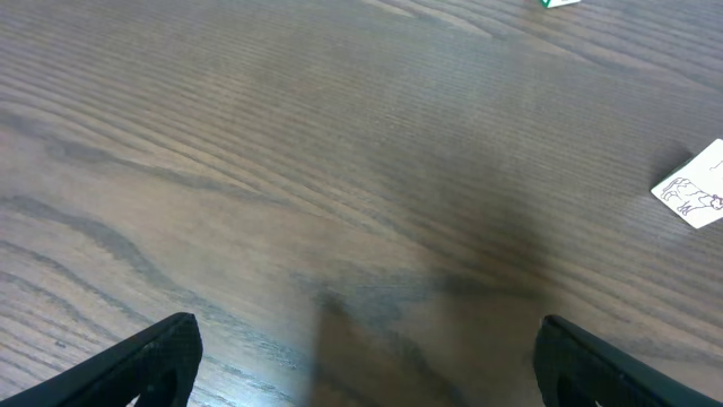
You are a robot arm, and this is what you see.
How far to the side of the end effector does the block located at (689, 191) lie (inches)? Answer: right 6.9
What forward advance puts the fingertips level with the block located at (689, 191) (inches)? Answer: 4.2
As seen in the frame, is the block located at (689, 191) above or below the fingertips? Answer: above
